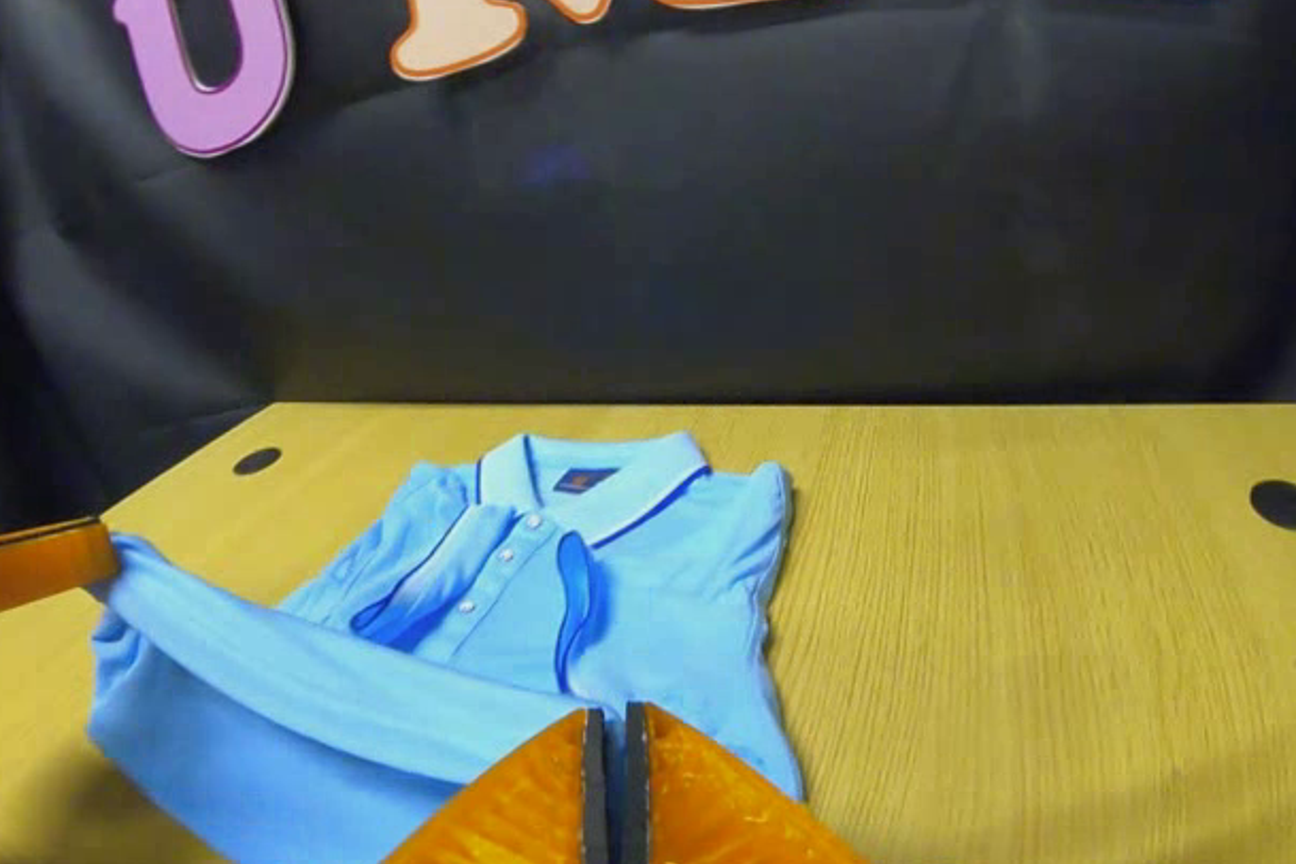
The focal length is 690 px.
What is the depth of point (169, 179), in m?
0.58
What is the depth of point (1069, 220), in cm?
38.8
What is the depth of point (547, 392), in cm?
60.8
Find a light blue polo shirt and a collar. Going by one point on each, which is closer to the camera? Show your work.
Light blue polo shirt: at (554, 584), depth ≈ 36.8 cm
Collar: at (658, 467), depth ≈ 47.3 cm
Depths: 36.8 < 47.3
Closer: light blue polo shirt
